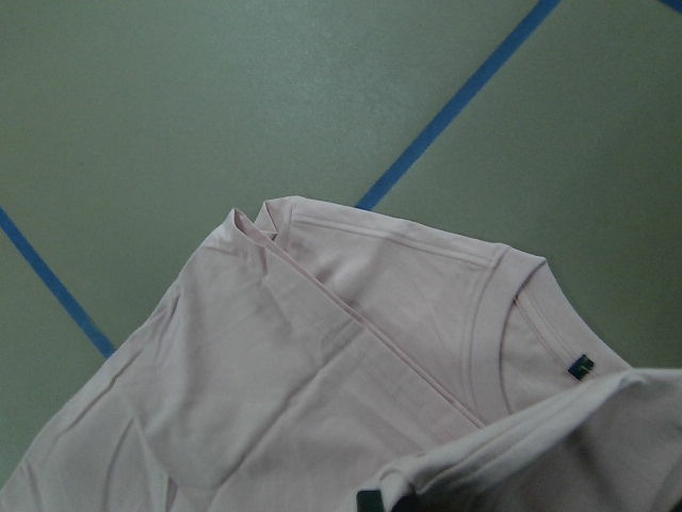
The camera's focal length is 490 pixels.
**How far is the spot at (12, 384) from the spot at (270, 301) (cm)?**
20.0 cm

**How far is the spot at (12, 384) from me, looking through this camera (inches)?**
13.6 in

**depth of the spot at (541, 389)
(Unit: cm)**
26.5 cm

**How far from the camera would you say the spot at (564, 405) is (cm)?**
22.6 cm

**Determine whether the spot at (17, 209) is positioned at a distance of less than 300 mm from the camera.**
nope

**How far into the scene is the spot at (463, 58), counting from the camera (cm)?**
30.9 cm

